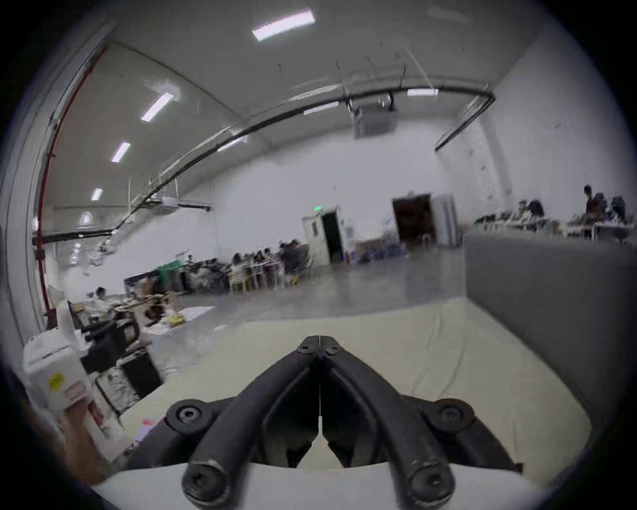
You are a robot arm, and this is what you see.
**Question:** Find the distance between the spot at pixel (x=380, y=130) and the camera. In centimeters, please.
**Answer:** 356.1

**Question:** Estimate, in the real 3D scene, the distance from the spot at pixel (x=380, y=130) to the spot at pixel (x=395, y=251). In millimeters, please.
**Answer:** 3872

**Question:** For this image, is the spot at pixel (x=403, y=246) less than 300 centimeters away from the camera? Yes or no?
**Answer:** No.

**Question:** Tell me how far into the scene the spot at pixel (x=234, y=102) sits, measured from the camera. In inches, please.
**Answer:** 142.4

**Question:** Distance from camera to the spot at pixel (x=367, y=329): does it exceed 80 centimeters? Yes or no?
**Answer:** Yes.

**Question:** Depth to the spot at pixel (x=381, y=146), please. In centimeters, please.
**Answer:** 630.9

